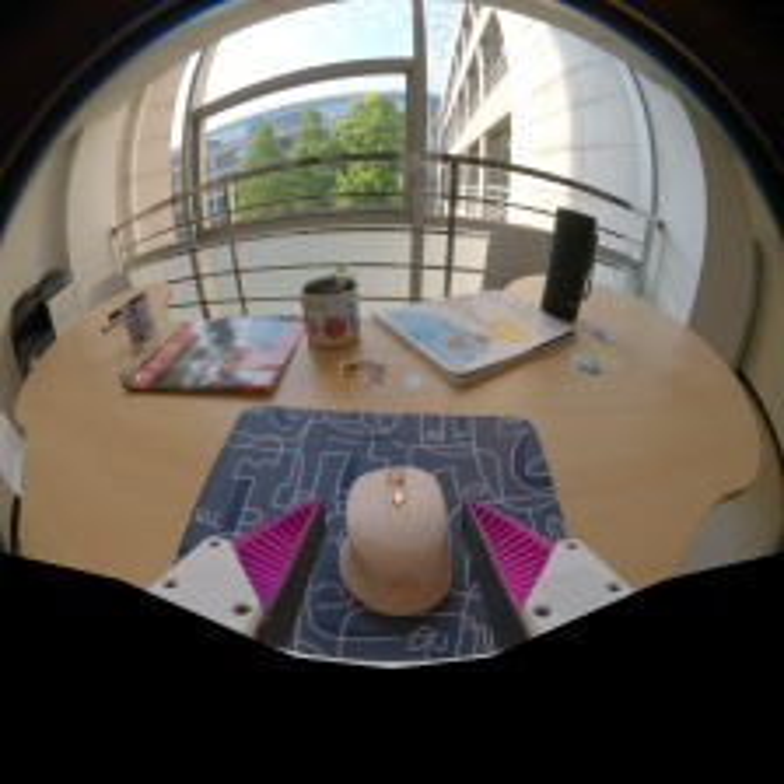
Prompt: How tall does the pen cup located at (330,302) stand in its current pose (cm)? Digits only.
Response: 8.6

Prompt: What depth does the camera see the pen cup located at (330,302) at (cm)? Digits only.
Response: 35.1

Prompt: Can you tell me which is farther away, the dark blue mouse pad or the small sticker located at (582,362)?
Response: small sticker

